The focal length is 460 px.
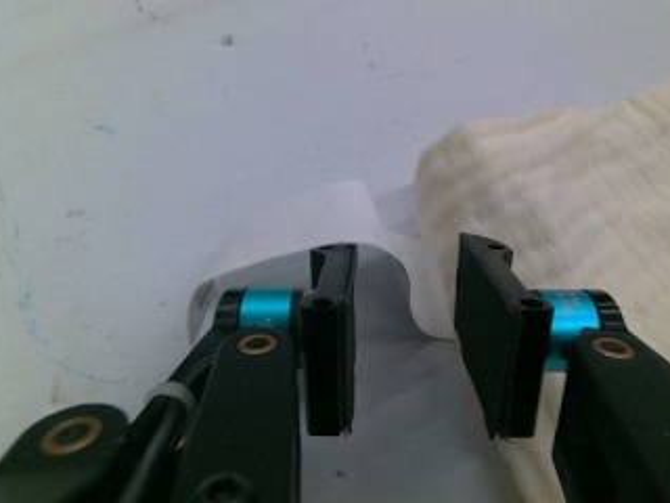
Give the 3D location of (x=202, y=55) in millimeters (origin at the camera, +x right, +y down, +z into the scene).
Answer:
(-50, -74, 174)

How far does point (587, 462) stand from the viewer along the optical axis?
6.5 cm

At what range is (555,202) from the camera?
5.19 inches

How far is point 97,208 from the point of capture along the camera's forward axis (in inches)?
5.49

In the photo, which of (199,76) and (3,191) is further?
(199,76)

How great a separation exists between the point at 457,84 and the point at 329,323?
12.1 cm

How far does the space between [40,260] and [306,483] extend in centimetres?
9.5

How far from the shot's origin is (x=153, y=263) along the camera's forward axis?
128mm

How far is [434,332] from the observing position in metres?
0.11

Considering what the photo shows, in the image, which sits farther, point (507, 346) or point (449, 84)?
point (449, 84)

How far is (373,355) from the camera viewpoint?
112 mm

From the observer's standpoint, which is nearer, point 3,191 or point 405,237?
point 405,237

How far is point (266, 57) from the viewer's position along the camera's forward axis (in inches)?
6.76

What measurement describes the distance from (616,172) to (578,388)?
98mm

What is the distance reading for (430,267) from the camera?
107mm

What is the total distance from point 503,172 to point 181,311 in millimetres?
101

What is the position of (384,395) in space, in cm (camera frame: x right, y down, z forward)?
(1.2, 3.4, 10.7)

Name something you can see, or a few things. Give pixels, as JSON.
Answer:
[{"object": "curled white label", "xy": [338, 210]}]
